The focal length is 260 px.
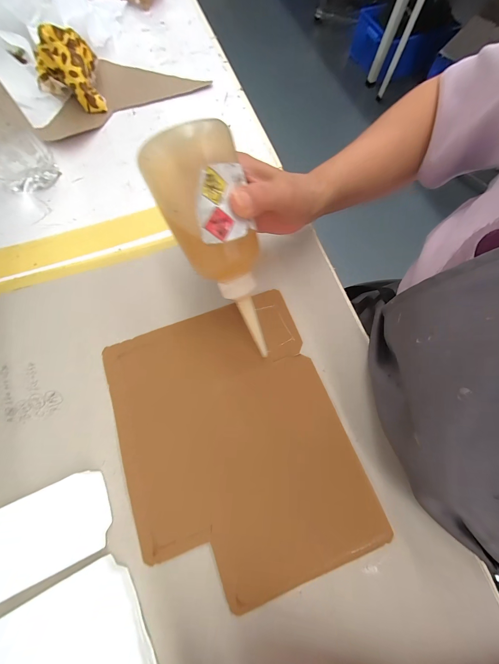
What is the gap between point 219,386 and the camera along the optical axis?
0.258 m

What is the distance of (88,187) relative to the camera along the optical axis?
0.333 m

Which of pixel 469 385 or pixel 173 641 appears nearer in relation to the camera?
pixel 469 385

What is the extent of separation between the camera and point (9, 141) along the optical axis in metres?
0.273

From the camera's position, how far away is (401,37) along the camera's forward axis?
4.848ft

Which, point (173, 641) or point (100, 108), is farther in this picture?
point (100, 108)

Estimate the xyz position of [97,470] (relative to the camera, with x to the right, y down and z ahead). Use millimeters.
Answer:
(-131, 120, 228)

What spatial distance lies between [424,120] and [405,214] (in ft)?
0.373

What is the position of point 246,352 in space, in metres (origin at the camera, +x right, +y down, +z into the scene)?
(-0.003, 0.020, 0.266)

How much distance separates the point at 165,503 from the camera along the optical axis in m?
0.221

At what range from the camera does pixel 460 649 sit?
194mm

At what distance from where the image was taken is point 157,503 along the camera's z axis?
0.726 feet

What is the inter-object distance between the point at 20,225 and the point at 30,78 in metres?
0.259

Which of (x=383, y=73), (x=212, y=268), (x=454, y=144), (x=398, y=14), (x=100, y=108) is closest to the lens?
(x=212, y=268)

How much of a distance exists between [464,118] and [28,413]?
0.454 metres

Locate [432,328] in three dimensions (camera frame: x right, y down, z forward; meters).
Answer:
(0.119, -0.002, 0.172)

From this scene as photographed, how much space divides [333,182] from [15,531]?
0.397 m

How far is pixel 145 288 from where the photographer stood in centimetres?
28.1

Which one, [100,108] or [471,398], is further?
[100,108]

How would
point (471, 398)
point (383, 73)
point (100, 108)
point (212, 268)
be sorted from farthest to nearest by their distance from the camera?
point (383, 73)
point (100, 108)
point (212, 268)
point (471, 398)

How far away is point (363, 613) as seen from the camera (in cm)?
19.9

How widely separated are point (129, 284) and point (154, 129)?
10.17 inches

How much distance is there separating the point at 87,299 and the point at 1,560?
0.223 metres
